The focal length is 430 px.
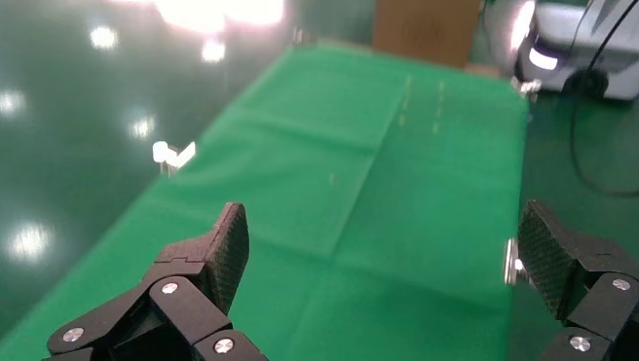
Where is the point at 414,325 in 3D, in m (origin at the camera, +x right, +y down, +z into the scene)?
(0.128, 0.196, 0.556)

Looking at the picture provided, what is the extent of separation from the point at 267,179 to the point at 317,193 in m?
0.090

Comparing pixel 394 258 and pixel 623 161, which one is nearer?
pixel 394 258

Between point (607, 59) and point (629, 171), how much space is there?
61.2 centimetres

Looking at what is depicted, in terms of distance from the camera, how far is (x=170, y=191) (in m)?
0.714

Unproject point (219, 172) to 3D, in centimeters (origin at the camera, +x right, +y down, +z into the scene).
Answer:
(-17.0, -1.3, 74.9)

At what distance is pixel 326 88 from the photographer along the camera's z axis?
3.116 feet

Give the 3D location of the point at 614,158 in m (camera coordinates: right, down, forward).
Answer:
(1.297, -0.100, 1.756)

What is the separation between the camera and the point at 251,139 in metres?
0.815

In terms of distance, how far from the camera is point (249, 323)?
55.2cm

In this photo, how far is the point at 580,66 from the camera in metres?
2.012

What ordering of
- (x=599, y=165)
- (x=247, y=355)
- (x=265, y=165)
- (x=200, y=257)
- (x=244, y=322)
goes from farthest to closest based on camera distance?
(x=599, y=165) → (x=265, y=165) → (x=244, y=322) → (x=200, y=257) → (x=247, y=355)

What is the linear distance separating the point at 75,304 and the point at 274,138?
16.45 inches

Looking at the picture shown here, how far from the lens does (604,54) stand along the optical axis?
194.6 centimetres

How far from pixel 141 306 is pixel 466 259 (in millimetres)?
595

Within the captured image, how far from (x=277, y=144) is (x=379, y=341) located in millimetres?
416

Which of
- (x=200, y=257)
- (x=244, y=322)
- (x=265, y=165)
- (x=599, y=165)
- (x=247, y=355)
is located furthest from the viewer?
(x=599, y=165)

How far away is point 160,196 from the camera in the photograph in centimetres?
70.3

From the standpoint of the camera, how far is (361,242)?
652 mm

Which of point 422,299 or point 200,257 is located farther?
point 422,299

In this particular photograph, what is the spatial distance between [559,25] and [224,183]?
207.0 cm

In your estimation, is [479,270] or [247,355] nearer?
[247,355]

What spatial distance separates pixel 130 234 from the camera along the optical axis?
65.1 centimetres
